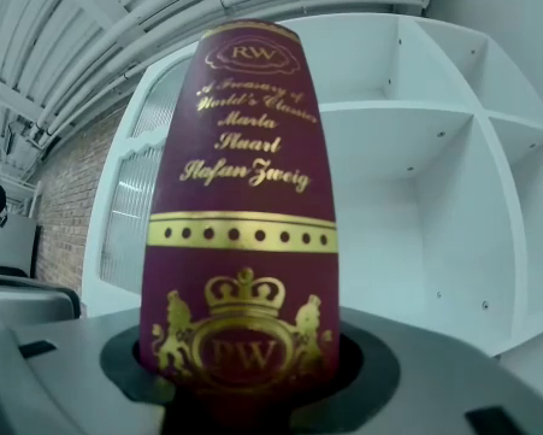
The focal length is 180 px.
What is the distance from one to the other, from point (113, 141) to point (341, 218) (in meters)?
0.557

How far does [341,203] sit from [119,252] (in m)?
0.463

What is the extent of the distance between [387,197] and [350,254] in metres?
0.162

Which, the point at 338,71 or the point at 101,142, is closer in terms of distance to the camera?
the point at 338,71

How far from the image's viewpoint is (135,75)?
883 millimetres

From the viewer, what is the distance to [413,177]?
0.382 metres

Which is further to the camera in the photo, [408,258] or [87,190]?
[87,190]

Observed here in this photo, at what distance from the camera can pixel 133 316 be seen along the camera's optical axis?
0.065m

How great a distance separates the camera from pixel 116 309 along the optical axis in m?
0.210

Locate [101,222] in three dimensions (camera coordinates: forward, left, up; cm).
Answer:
(25.7, 31.4, -1.1)

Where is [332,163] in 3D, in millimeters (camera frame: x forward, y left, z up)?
(348, -123, 107)

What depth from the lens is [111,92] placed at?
951 mm

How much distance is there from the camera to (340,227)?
16.20 inches

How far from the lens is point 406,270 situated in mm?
356

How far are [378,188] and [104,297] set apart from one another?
604mm

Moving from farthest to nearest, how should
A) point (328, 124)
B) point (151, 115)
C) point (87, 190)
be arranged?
point (87, 190) > point (151, 115) > point (328, 124)

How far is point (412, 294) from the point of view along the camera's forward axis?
0.342 m

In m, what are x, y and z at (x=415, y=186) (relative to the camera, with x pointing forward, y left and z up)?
(0.378, -0.348, 0.072)

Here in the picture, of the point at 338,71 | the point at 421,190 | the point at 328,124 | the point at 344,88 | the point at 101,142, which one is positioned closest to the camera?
the point at 328,124

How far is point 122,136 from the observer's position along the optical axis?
30.0 centimetres

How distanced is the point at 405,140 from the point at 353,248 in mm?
243

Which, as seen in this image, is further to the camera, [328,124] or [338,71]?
[338,71]

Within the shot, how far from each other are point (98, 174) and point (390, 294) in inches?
58.99
